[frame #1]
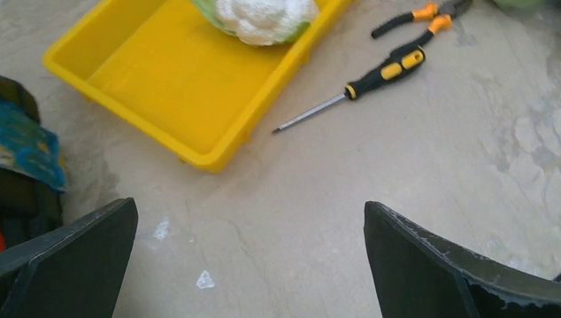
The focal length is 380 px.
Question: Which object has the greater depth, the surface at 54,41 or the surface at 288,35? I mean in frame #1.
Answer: surface at 54,41

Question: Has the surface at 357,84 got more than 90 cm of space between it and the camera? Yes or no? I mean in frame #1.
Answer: no

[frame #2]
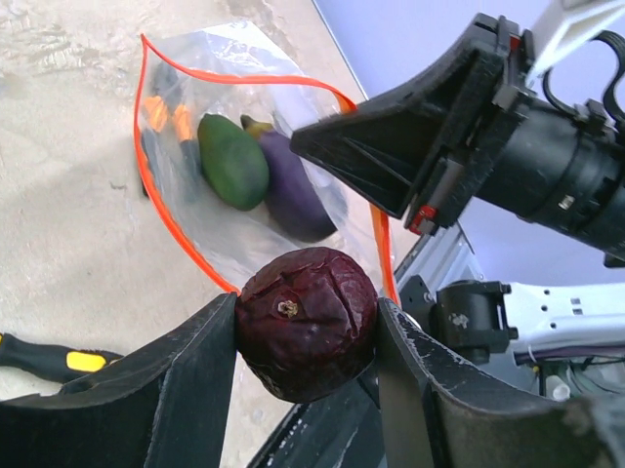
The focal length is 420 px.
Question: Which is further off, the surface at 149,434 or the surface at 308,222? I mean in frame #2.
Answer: surface at 308,222

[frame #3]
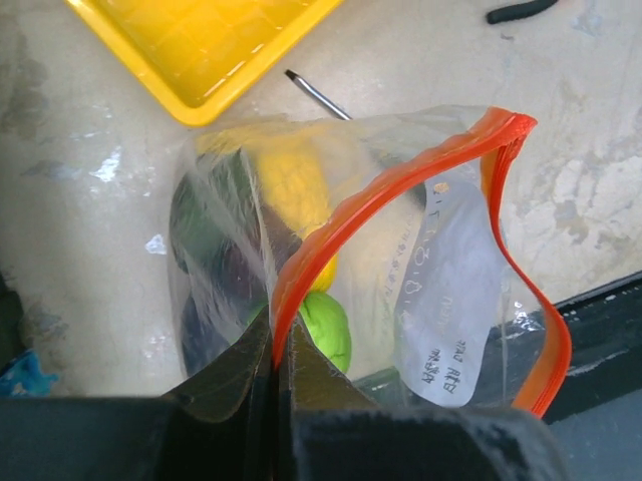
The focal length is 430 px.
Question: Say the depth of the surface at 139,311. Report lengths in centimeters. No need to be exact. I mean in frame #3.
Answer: 35

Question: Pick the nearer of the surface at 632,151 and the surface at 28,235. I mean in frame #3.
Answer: surface at 28,235

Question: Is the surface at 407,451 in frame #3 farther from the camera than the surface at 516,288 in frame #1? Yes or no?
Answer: no

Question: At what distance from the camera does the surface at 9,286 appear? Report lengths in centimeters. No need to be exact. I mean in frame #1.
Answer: 7

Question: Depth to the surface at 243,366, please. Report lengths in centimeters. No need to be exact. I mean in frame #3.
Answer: 9

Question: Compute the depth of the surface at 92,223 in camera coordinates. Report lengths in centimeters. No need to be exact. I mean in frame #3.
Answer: 33

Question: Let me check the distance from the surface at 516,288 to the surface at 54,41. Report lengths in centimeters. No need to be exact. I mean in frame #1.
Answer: 59

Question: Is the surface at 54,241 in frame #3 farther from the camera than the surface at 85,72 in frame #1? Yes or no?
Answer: no

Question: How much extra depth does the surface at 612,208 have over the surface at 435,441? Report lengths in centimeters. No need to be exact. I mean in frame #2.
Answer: 12

